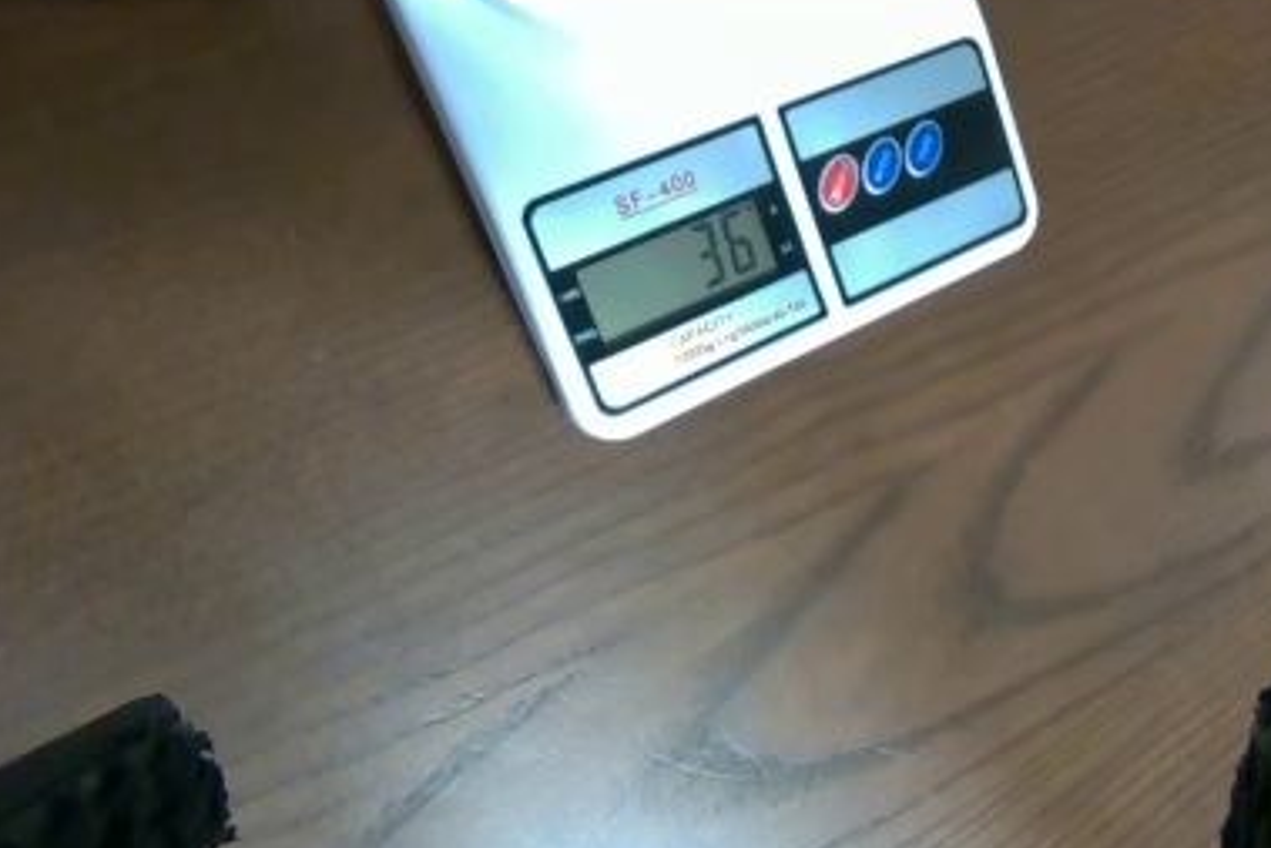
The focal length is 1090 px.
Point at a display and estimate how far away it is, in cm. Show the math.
Pixel: (705, 256)
Edge pixels: (591, 306), (767, 231)
Apparent size = √((767 - 591)² + (306 - 231)²) = 191 px
Real size ≈ 5.0 cm
Distance from the camera = focal length × real size / apparent size = 1090 × 5.0 / 191 = 28.5 cm
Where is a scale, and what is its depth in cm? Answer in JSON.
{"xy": [719, 102], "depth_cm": 27.4}
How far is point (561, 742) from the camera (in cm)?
27.3
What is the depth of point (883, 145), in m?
0.295
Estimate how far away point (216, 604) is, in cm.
24.5
